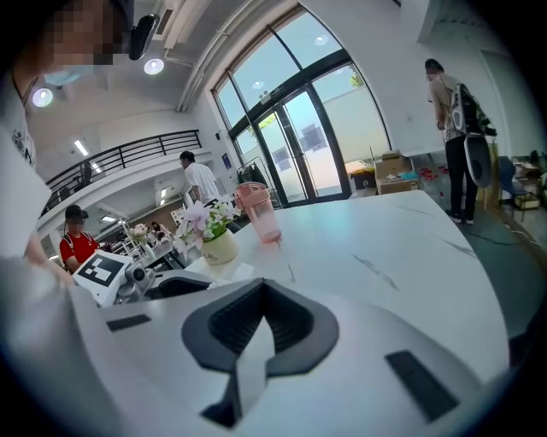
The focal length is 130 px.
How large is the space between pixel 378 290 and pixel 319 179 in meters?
2.71

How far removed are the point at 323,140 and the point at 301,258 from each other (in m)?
2.55

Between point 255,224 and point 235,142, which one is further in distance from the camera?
point 235,142

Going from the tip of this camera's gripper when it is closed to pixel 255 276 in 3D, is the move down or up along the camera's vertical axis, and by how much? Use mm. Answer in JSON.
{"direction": "down", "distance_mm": 70}

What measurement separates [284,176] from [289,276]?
2.94 meters

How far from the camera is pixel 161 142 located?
2820 mm

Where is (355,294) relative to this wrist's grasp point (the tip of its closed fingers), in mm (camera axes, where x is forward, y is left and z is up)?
(33, -128, -51)

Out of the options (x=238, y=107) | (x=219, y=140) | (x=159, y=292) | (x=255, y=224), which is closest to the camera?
(x=159, y=292)

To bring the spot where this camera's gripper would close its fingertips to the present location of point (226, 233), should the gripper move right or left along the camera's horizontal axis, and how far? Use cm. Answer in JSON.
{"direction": "left", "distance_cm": 10.8}

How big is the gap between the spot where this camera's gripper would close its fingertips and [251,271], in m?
0.19

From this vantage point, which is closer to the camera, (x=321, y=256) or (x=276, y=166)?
(x=321, y=256)

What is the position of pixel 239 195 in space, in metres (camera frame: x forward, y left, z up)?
(0.335, 0.070, 0.059)

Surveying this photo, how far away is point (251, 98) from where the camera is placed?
2.35 m

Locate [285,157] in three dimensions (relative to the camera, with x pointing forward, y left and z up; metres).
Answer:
(2.683, -0.414, 1.340)

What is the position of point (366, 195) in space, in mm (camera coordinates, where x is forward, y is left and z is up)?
(1530, -1395, 310)

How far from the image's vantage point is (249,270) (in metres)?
0.28

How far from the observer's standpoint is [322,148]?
84.30 inches

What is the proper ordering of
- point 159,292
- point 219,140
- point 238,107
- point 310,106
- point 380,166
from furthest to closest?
1. point 219,140
2. point 238,107
3. point 310,106
4. point 380,166
5. point 159,292

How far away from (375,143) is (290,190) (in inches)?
77.57

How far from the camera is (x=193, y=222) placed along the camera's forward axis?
29.6 centimetres

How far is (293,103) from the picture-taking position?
6.530 feet

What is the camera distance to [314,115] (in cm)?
191.5

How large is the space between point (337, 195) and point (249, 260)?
8.515 ft

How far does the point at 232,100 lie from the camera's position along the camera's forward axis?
8.617 feet

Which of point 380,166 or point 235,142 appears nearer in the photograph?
point 380,166

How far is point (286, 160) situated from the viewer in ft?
8.86

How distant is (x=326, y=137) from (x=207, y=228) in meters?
2.55
